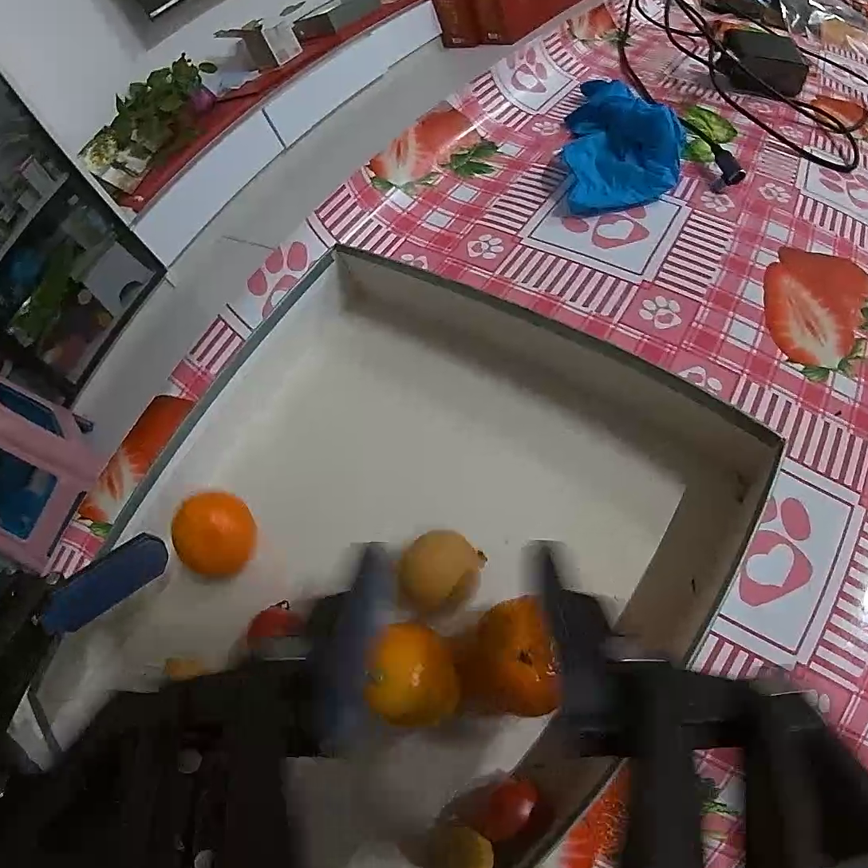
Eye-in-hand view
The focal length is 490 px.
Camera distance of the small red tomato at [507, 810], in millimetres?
Approximately 112 millimetres.
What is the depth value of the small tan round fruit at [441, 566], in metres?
Approximately 0.154 metres.
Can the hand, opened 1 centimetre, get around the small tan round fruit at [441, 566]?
No.
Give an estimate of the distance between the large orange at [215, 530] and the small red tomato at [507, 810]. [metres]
Approximately 0.140 metres.
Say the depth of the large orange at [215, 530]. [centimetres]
Approximately 16.7 centimetres.
